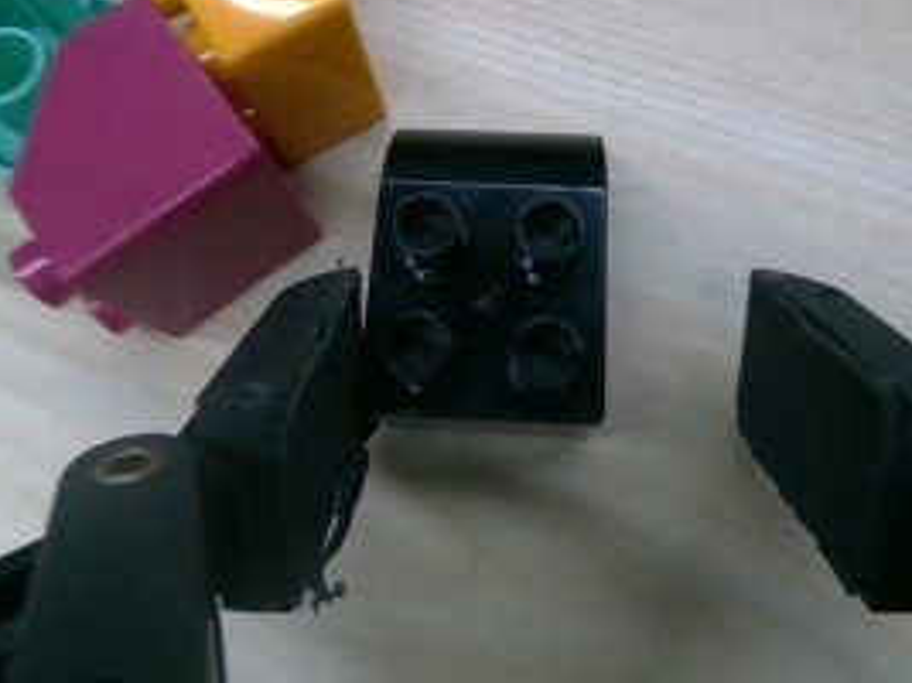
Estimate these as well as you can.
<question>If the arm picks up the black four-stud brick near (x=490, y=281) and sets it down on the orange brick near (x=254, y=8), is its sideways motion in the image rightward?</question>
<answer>no</answer>
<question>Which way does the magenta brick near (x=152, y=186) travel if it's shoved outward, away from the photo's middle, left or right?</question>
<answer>left</answer>
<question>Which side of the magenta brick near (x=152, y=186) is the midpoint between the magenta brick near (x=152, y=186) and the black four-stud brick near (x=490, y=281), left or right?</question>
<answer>right</answer>
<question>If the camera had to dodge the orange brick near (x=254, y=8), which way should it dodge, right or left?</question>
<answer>right</answer>
